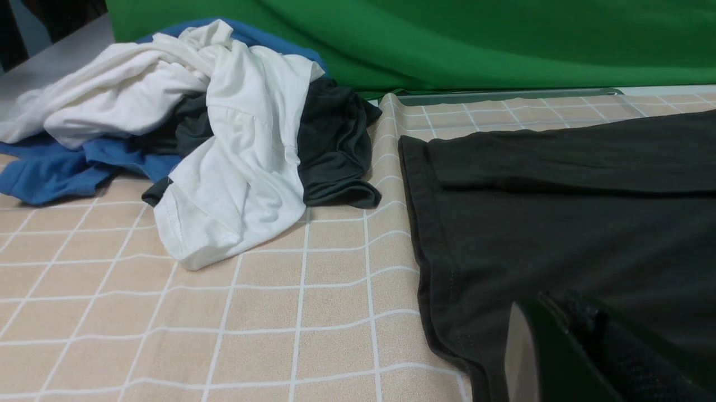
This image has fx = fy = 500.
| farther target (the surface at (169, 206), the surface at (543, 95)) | surface at (543, 95) |
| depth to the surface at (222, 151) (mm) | 435 |
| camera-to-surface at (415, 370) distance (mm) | 284 |
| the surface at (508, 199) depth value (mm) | 419 |
